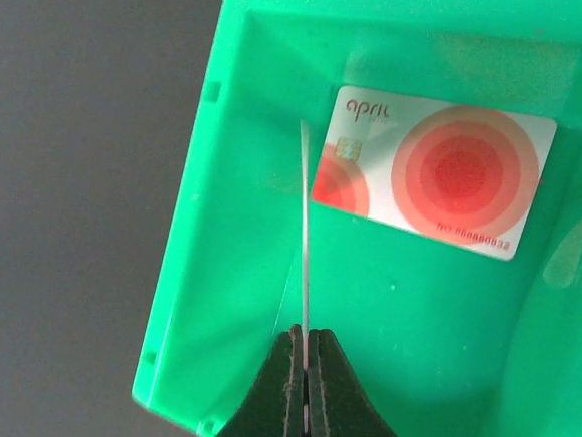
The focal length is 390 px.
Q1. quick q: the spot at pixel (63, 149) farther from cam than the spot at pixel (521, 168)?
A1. yes

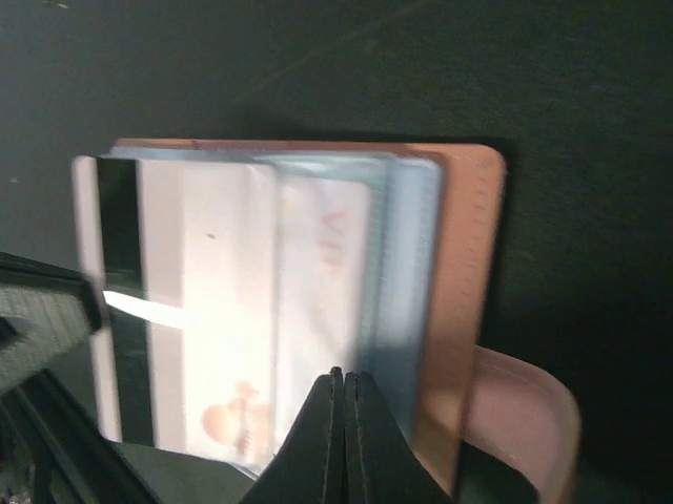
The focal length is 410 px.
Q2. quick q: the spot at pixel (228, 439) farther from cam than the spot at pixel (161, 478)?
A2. no

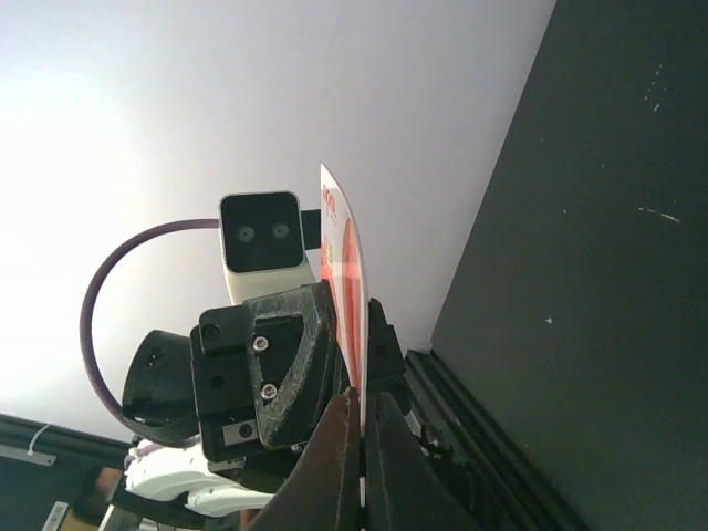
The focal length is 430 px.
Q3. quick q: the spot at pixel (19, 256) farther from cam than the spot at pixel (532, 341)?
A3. yes

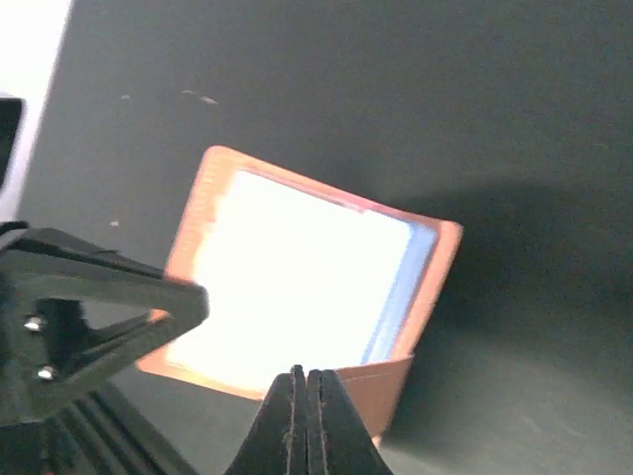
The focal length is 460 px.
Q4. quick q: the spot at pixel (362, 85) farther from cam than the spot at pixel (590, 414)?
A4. yes

